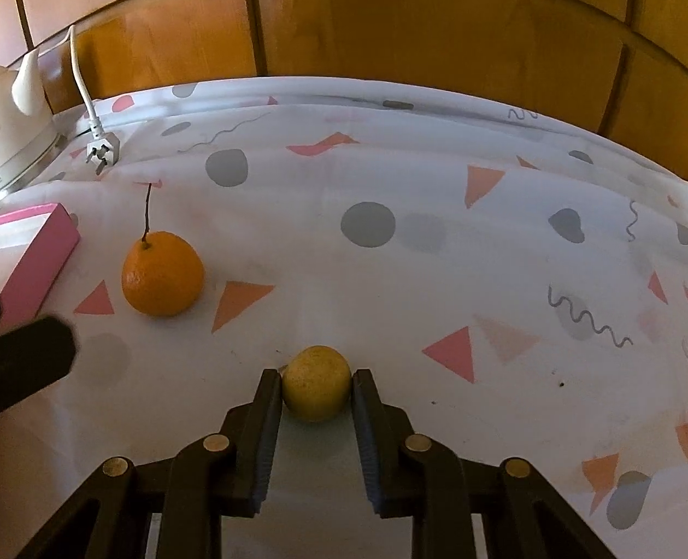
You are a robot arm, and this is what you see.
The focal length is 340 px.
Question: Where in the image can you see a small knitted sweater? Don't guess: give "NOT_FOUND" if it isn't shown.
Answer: NOT_FOUND

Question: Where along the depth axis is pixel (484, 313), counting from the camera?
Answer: 15.1 centimetres

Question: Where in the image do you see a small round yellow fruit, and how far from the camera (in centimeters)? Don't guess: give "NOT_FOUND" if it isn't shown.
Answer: (315, 390), 10.7 centimetres

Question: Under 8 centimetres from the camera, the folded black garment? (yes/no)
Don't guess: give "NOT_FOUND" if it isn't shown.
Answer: NOT_FOUND

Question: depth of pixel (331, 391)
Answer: 10.9 centimetres

